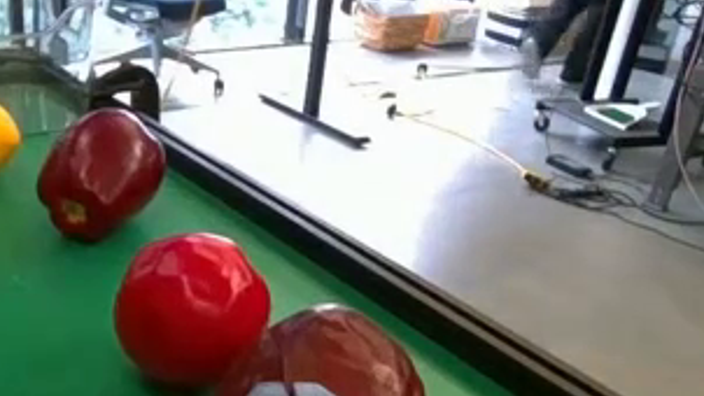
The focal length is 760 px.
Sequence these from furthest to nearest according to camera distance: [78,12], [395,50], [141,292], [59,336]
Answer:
1. [395,50]
2. [78,12]
3. [59,336]
4. [141,292]

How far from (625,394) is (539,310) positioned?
39.2cm

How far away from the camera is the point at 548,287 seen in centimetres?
245.6

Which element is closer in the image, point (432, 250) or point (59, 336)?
point (59, 336)

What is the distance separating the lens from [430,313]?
41.0 centimetres

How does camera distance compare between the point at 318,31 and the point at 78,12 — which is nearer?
the point at 78,12

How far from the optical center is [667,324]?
7.705ft

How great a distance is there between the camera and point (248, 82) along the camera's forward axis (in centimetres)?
414.9

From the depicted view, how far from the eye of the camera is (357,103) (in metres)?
4.023

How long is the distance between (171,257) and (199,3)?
344.1 centimetres

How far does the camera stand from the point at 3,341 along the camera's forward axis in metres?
0.340

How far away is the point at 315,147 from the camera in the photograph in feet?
10.977

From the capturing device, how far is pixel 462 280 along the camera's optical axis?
95.22 inches

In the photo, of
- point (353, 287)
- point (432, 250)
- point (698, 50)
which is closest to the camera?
point (353, 287)

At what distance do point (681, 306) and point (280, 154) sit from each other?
5.198 ft

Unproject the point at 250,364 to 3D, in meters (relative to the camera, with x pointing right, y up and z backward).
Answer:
(-0.035, -0.057, -0.253)

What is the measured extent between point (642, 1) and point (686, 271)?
1.747 m

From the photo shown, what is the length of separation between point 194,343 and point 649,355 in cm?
209.8

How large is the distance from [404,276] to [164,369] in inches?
6.84

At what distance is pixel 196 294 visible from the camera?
12.05 inches

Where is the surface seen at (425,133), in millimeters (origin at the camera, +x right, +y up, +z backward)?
(328, 293, -3713)

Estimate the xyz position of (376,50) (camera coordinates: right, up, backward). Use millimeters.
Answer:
(134, 952, -5138)

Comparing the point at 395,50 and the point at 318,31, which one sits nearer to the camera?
the point at 318,31
